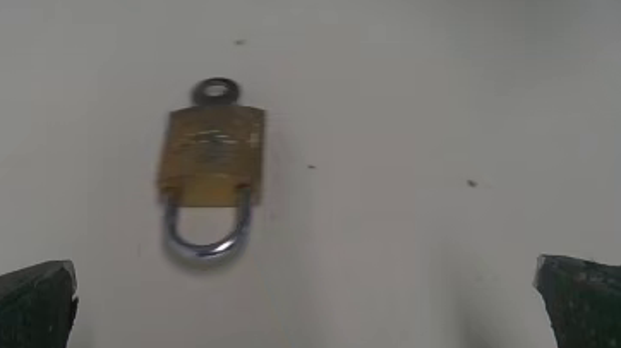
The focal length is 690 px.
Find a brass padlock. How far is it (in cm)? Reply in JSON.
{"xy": [210, 165], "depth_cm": 14.9}
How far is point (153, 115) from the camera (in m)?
0.174
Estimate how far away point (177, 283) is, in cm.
14.3
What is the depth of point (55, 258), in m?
0.149
